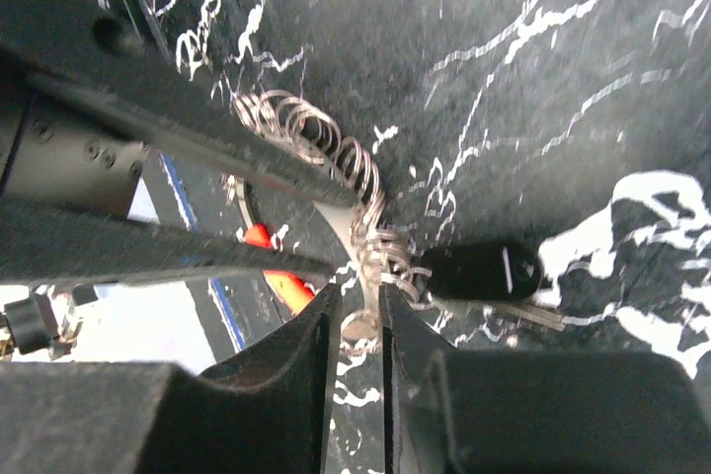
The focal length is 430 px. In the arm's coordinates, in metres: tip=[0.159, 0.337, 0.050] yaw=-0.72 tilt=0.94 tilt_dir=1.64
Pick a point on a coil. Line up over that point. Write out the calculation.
Coil: pixel (278, 116)
Going straight down, the gripper lands at: (414, 270)
Offset right in the picture ≈ -0.085 m
Offset up in the picture ≈ 0.061 m
Picture right, in the arm's axes = (cos(yaw), sin(yaw)) = (cos(-0.72), sin(-0.72)) = (0.752, -0.659)
Picture up, in the arm's axes = (-sin(yaw), cos(yaw)) = (0.659, 0.752)
Move = offset right * picture right + offset up * picture up = -0.085 * (0.752, -0.659) + 0.061 * (0.659, 0.752) = (-0.024, 0.102) m
Target = tip + move = (0.159, 0.337) + (-0.024, 0.102) = (0.135, 0.439) m
Distance to move = sqrt((-0.024)^2 + 0.102^2) = 0.105 m
Lined up to begin with (within 0.02 m)? 0.105 >= 0.02, so no
